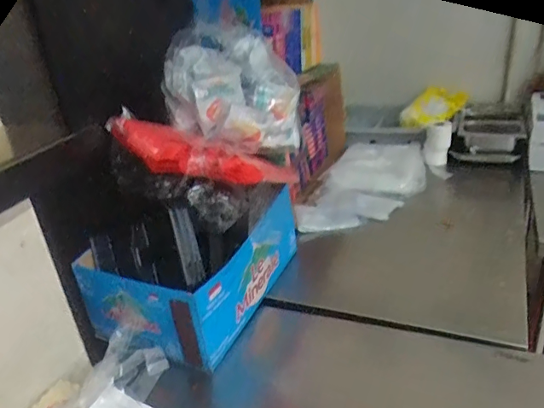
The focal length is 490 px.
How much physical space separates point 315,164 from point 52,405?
35.88 inches

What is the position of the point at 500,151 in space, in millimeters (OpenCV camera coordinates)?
(676, -155, 1439)

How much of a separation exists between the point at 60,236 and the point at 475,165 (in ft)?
3.660

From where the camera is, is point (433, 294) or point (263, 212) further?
point (433, 294)

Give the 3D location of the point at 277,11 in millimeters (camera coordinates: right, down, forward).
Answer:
(12, -401, 1012)

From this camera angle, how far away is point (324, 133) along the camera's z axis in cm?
132.7

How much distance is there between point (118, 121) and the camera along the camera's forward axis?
770 millimetres

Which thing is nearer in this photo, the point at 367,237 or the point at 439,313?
the point at 367,237

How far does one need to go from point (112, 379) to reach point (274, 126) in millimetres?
488

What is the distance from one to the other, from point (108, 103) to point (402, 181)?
2.572ft

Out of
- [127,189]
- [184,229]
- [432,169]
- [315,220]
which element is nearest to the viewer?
[184,229]

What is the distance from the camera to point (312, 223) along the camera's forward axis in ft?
3.840

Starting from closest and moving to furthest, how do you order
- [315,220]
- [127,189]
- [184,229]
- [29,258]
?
1. [29,258]
2. [184,229]
3. [127,189]
4. [315,220]

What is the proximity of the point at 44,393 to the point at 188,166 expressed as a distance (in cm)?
40.2

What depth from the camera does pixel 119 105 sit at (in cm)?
86.4

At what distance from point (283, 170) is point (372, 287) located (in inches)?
20.62

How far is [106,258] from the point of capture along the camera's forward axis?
0.848 m

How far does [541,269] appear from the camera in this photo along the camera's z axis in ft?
4.253

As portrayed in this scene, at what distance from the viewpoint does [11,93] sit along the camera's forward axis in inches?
24.59

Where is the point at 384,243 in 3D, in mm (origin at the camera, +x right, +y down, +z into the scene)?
(287, 101, 1242)

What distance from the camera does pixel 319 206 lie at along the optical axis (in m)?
1.260

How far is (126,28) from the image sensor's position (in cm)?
83.3
